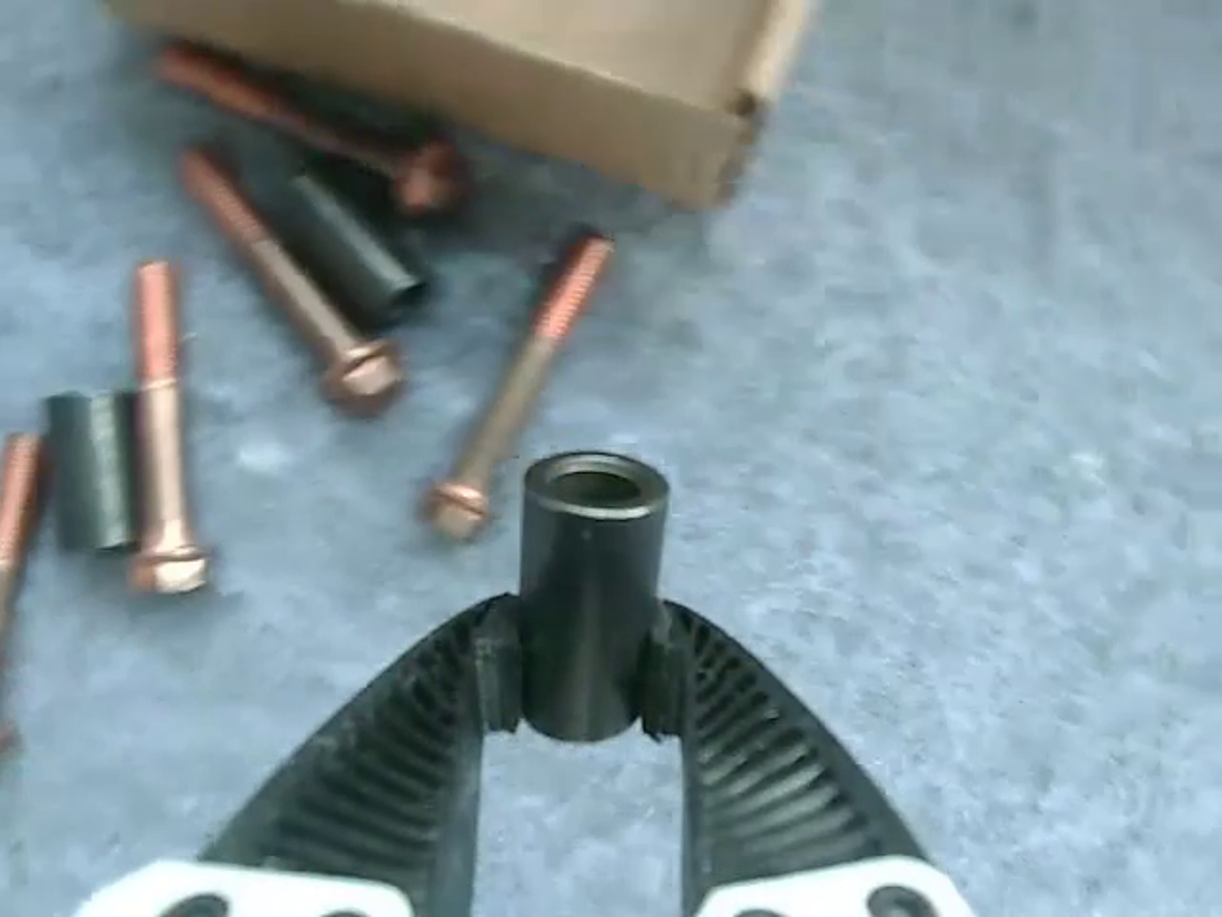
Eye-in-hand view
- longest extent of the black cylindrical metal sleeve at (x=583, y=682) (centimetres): 4
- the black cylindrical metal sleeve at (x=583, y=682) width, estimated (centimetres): 2
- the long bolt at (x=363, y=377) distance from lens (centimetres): 19
